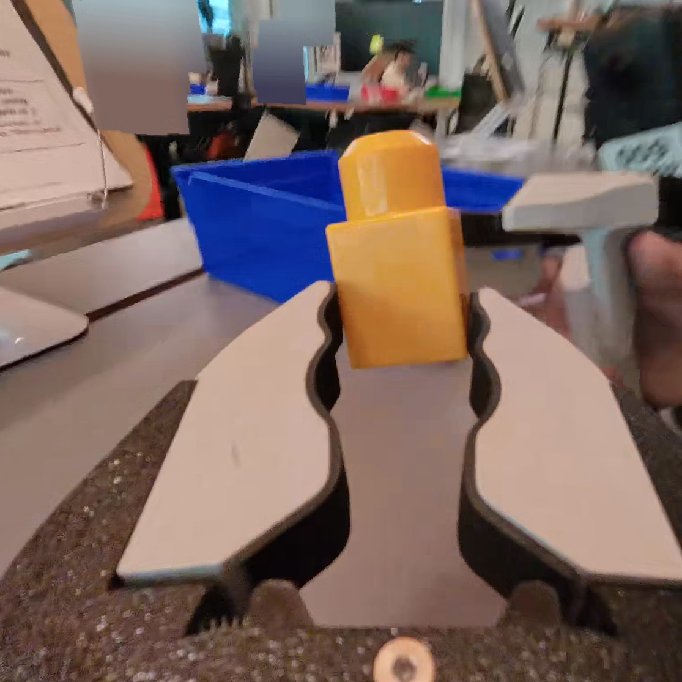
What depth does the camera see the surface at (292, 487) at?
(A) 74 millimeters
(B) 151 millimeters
A
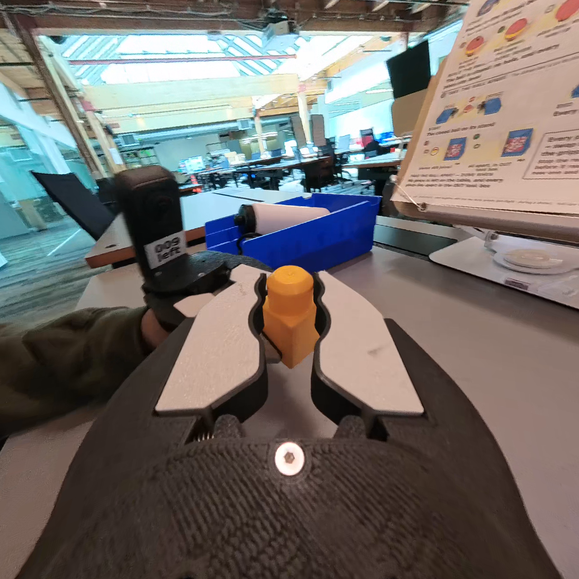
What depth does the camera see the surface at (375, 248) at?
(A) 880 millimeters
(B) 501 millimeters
B
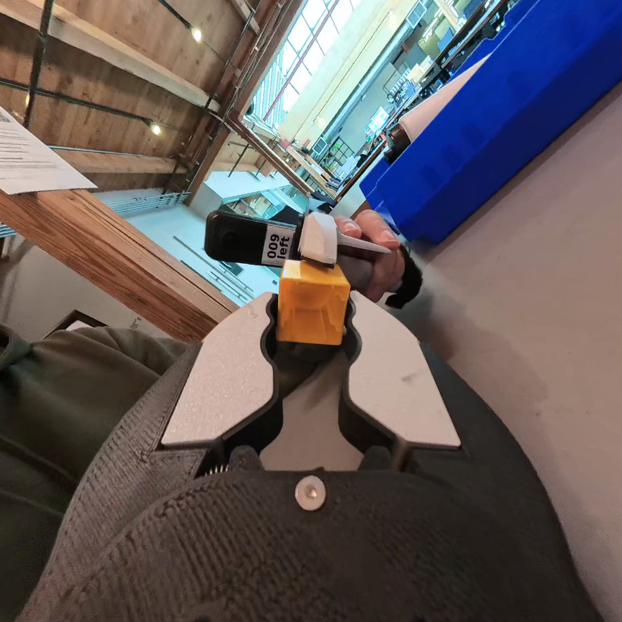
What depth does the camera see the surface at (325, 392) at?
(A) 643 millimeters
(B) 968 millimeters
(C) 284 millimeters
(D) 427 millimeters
C
